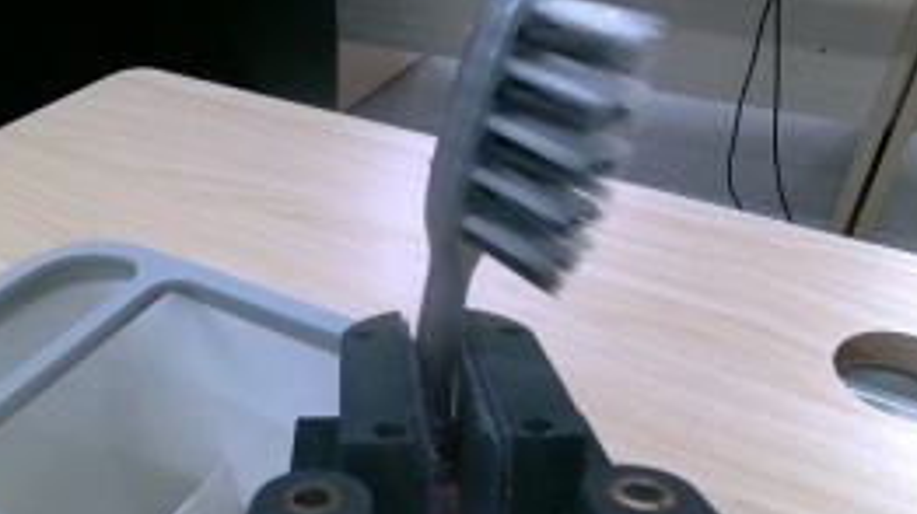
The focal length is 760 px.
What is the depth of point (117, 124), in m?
0.528
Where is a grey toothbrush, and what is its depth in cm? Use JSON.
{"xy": [495, 159], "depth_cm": 8.9}
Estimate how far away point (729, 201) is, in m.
1.562
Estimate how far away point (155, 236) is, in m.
0.413
